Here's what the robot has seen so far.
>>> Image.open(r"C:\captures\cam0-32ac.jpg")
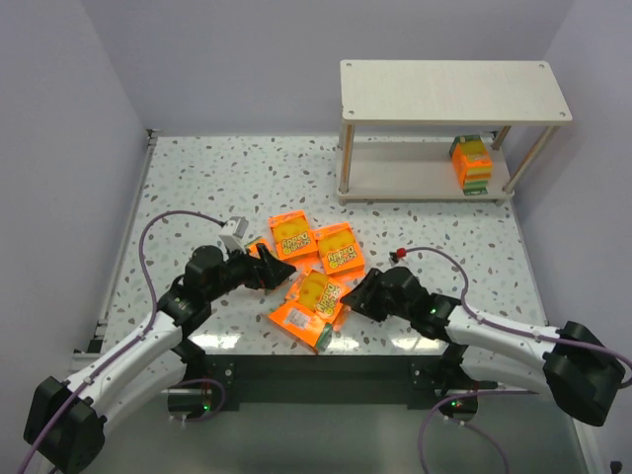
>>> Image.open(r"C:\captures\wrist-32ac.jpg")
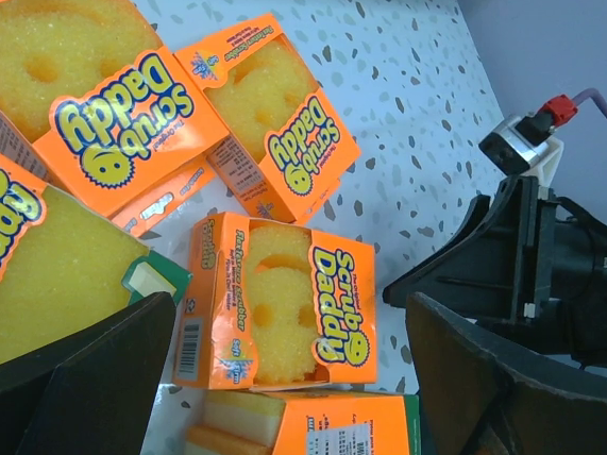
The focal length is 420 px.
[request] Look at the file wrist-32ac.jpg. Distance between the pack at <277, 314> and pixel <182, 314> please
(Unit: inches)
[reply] 2.3 inches
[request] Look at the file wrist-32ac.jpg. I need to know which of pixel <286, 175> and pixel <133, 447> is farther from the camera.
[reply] Pixel <286, 175>
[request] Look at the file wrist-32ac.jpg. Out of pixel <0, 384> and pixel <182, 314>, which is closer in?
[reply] Pixel <0, 384>
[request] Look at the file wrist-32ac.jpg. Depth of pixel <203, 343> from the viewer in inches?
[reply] 9.0 inches
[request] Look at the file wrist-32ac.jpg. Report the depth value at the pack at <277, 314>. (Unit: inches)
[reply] 10.2 inches
